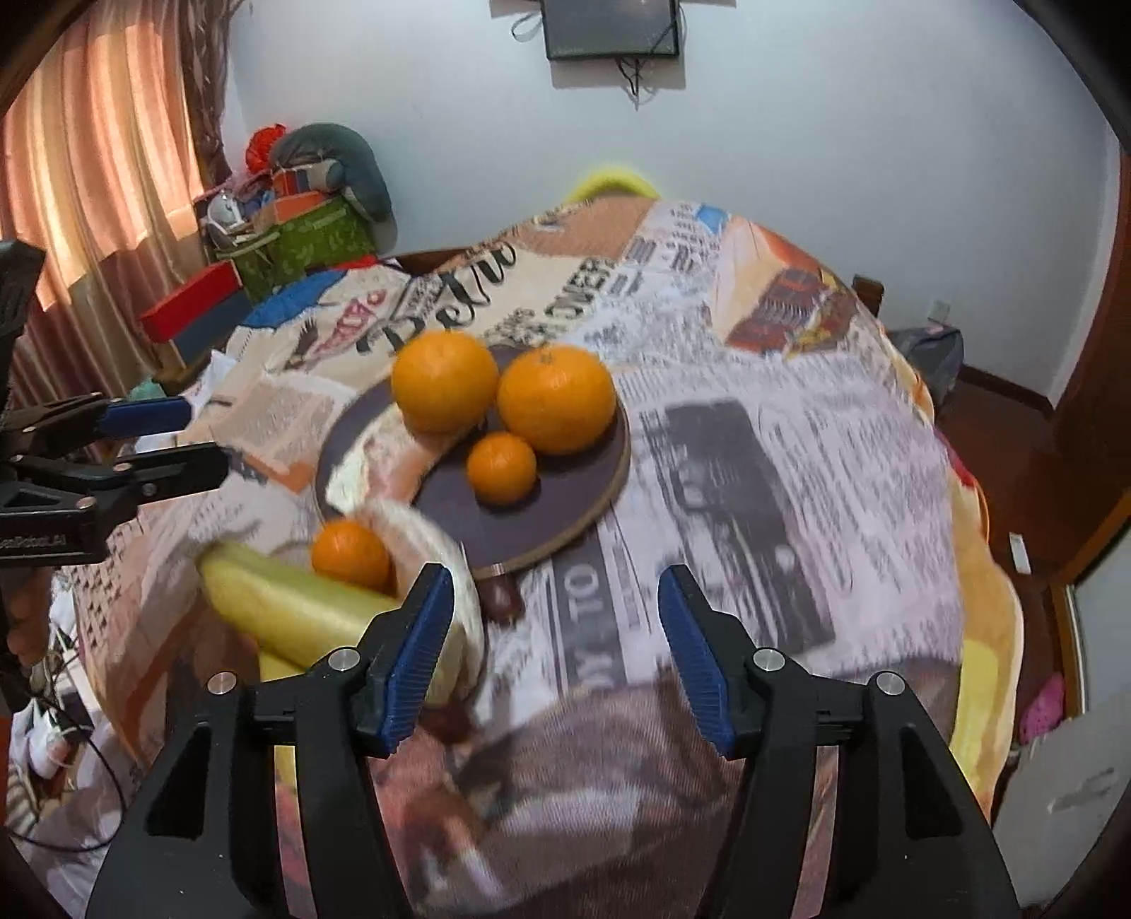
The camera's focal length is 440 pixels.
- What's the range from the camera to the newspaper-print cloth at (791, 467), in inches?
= 9.3
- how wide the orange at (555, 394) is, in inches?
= 2.5
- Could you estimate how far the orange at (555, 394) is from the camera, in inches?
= 8.8
